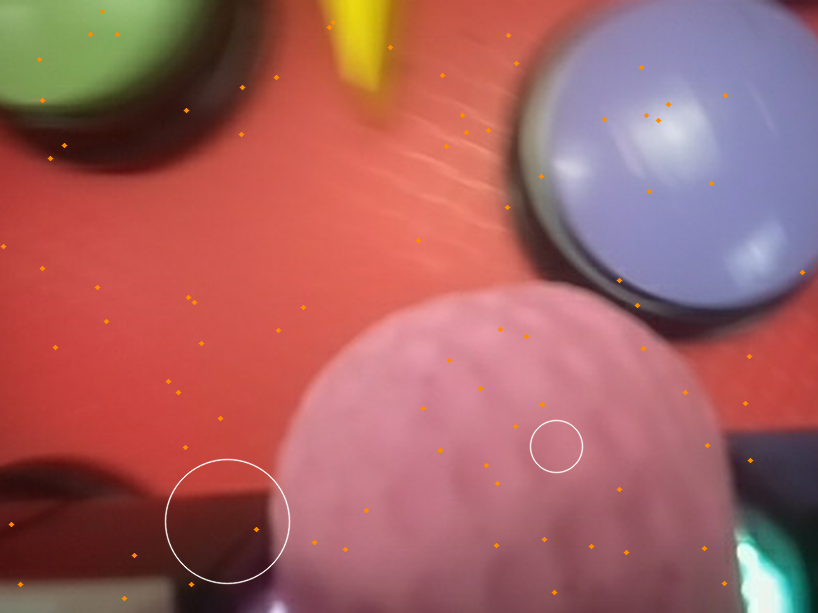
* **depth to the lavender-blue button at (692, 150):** 6 inches
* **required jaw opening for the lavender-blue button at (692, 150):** 3 inches
